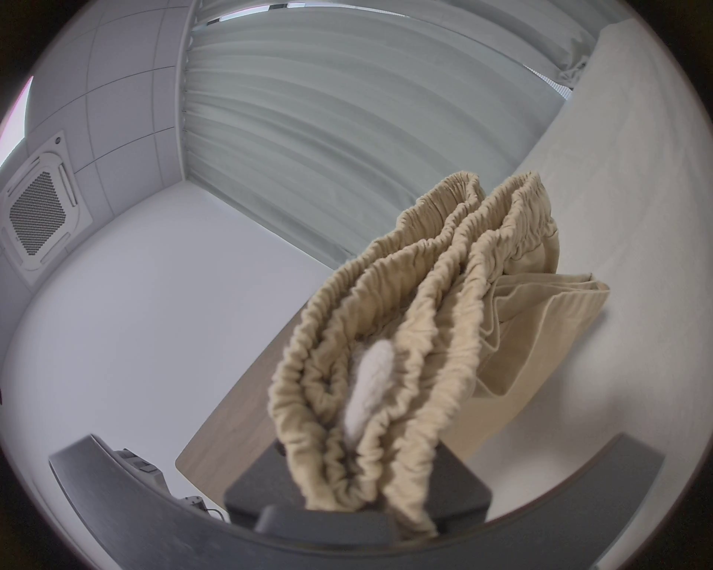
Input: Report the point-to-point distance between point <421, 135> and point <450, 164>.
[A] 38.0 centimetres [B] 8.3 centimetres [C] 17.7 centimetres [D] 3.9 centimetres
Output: C
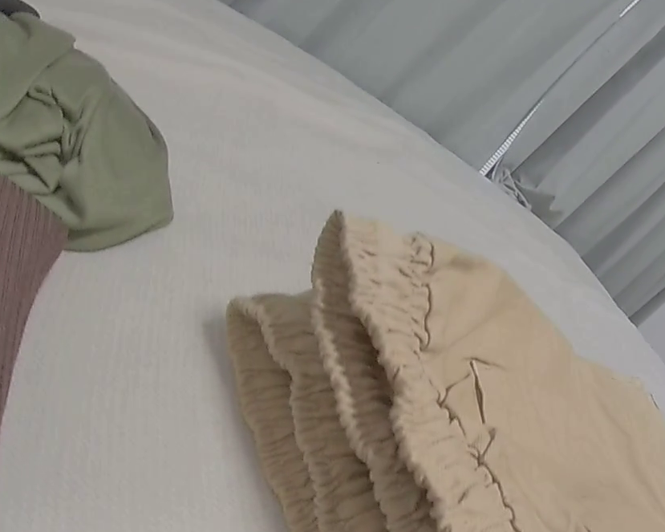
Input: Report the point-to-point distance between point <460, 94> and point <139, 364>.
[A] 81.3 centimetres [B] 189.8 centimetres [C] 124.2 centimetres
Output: C
